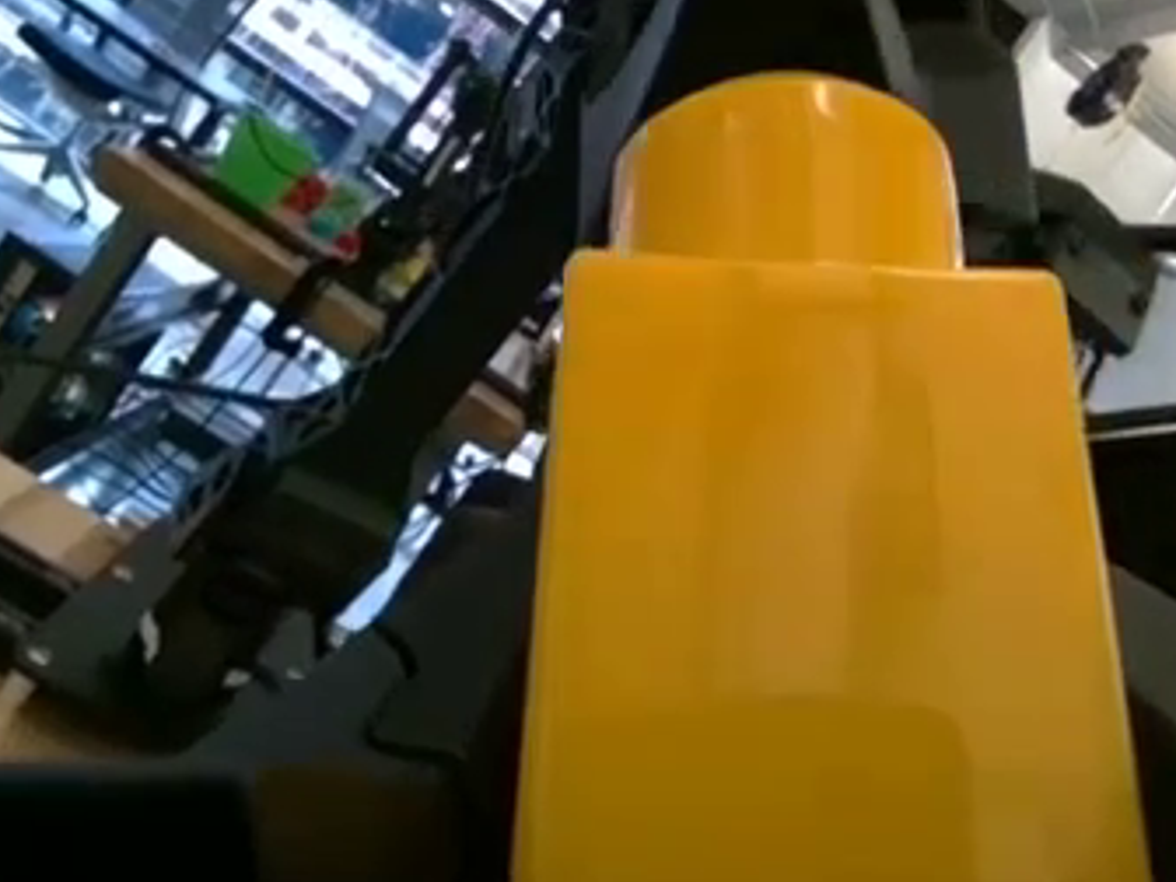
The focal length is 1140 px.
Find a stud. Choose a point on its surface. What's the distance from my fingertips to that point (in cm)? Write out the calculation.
Where the fingertips would meet: pixel (759, 537), depth ≈ 11.0 cm
Stud: pixel (806, 820), depth ≈ 6.1 cm
Forward = object depth − fingertip depth = 6.1 − 11.0 = -4.9 cm
Right of the fingertips ≈ -0.2 cm
Down from the fingertips ≈ 0.7 cm
Total distance = √(forward² + right² + down²) = √((-4.9)² + (-0.2)² + 0.7²) = 5.0 cm
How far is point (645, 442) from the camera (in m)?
0.072
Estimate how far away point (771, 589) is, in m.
0.068
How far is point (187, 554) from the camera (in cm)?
50.2
